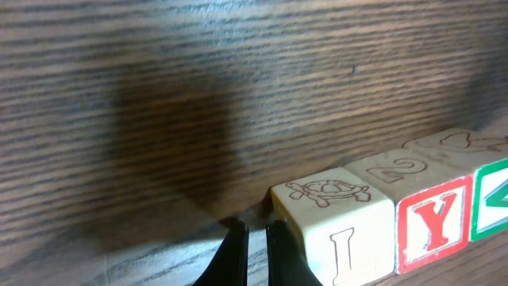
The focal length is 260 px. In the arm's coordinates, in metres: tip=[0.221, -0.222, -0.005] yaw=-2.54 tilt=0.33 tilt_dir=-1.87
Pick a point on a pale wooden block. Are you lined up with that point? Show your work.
Pale wooden block: at (471, 151)
Going straight down, the gripper lands at: (248, 225)
Gap right in the image ≈ 0.078 m
Gap up in the image ≈ 0.032 m
Image right, in the arm's axes = (cos(yaw), sin(yaw)) = (cos(-2.54), sin(-2.54)) = (-0.824, -0.566)
Image up, in the arm's axes = (-sin(yaw), cos(yaw)) = (0.566, -0.824)
Move = gap right · image right + gap up · image up = 0.078 · (-0.824, -0.566) + 0.032 · (0.566, -0.824) = (-0.046, -0.071) m
Target = tip + move = (0.221, -0.222) + (-0.046, -0.071) = (0.175, -0.293) m
Distance to move = √((-0.046)² + (-0.071)²) = 0.085 m
Lined up (within 0.02 m)? 0.085 ≥ 0.02, so no
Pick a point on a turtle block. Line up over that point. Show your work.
Turtle block: at (334, 209)
Going straight down, the gripper lands at: (248, 225)
Gap right in the image ≈ 0.020 m
Gap up in the image ≈ 0.017 m
Image right, in the arm's axes = (cos(yaw), sin(yaw)) = (cos(-2.54), sin(-2.54)) = (-0.824, -0.566)
Image up, in the arm's axes = (-sin(yaw), cos(yaw)) = (0.566, -0.824)
Move = gap right · image right + gap up · image up = 0.020 · (-0.824, -0.566) + 0.017 · (0.566, -0.824) = (-0.007, -0.025) m
Target = tip + move = (0.221, -0.222) + (-0.007, -0.025) = (0.214, -0.247) m
Distance to move = √((-0.007)² + (-0.025)²) = 0.026 m
Lined up before moving (within 0.02 m)? 0.026 ≥ 0.02, so no
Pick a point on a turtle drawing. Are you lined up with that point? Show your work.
Turtle drawing: at (321, 191)
Going straight down, the gripper lands at: (248, 225)
Gap right in the image ≈ 0.022 m
Gap up in the image ≈ 0.019 m
Image right, in the arm's axes = (cos(yaw), sin(yaw)) = (cos(-2.54), sin(-2.54)) = (-0.824, -0.566)
Image up, in the arm's axes = (-sin(yaw), cos(yaw)) = (0.566, -0.824)
Move = gap right · image right + gap up · image up = 0.022 · (-0.824, -0.566) + 0.019 · (0.566, -0.824) = (-0.007, -0.028) m
Target = tip + move = (0.221, -0.222) + (-0.007, -0.028) = (0.214, -0.250) m
Distance to move = √((-0.007)² + (-0.028)²) = 0.029 m
Lined up (within 0.02 m)? 0.029 ≥ 0.02, so no
